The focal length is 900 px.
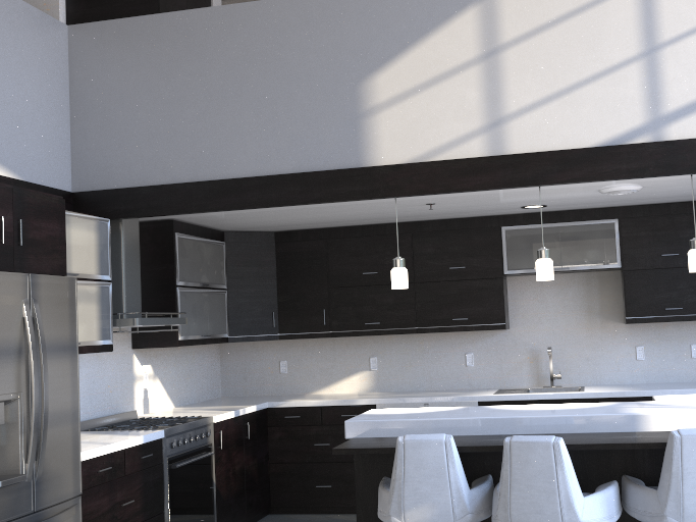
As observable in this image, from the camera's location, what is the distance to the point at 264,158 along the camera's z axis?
219 inches

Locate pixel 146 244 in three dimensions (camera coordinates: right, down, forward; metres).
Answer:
(-1.45, -0.12, 6.57)

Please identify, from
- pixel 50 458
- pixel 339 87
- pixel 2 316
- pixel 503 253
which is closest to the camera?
pixel 2 316

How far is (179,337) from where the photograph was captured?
6489mm

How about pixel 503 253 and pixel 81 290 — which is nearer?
pixel 81 290

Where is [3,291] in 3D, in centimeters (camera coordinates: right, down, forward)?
(-152, 13, 406)

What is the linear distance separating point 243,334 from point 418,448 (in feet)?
11.6

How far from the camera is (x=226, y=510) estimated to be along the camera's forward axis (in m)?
6.33

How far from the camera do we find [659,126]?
16.3 ft

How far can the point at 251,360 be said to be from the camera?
7.99m

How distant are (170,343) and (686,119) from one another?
147 inches

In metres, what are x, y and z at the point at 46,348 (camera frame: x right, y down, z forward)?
(-1.42, 0.41, 4.34)

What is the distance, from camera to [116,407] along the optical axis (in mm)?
6299

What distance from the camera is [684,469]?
149 inches

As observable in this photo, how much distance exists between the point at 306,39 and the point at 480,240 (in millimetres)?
2415

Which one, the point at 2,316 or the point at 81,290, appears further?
the point at 81,290

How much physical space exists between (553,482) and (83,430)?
3.14 m

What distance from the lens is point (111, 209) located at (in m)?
5.79

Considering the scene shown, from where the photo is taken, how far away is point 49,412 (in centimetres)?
433

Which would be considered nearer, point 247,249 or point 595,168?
point 595,168

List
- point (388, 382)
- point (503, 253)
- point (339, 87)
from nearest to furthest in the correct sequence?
point (339, 87)
point (503, 253)
point (388, 382)

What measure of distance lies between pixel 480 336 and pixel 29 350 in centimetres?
418

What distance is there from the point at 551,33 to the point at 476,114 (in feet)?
2.07
